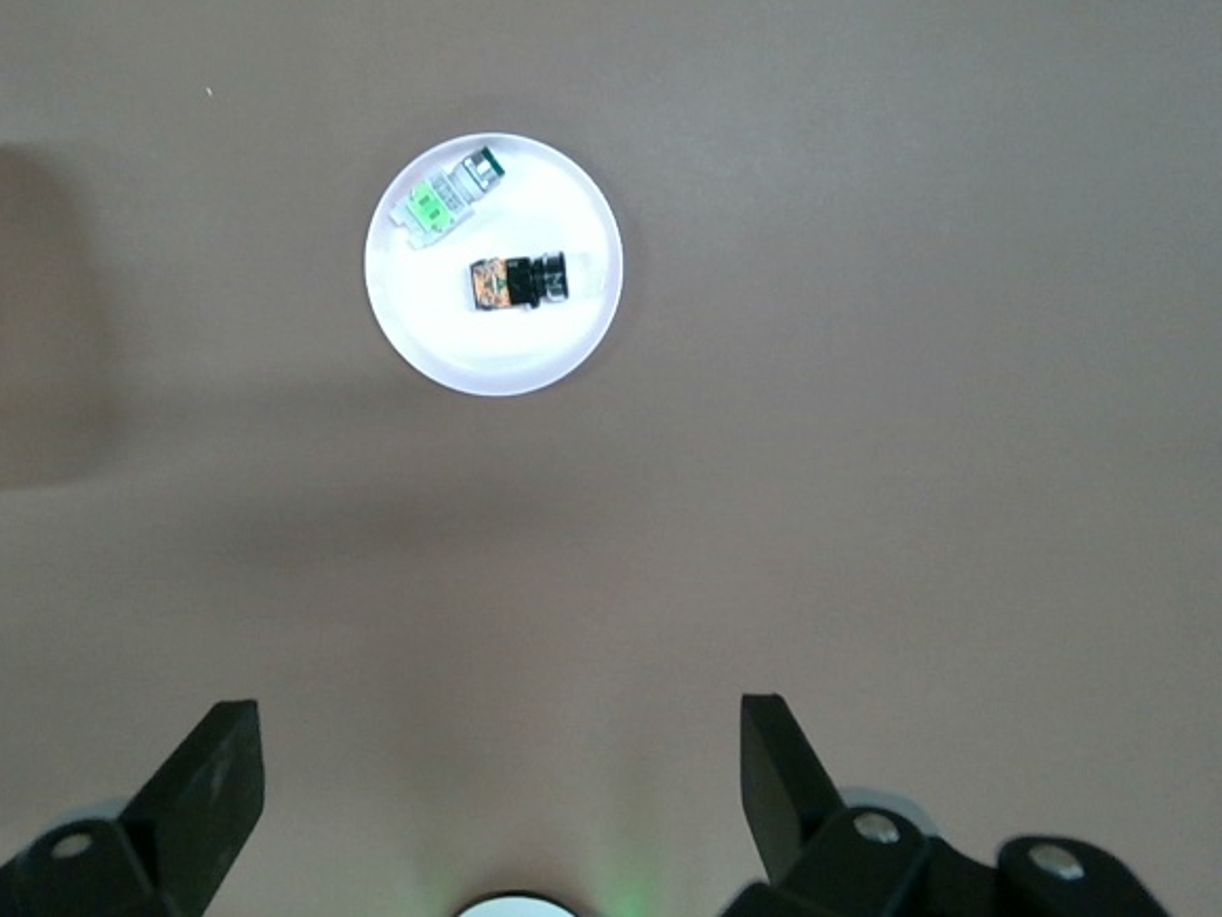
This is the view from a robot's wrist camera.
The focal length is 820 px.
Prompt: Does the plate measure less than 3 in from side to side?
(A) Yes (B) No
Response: B

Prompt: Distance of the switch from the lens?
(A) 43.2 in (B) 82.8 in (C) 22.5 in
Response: C

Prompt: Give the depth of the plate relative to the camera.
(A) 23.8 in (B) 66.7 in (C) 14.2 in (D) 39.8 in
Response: A

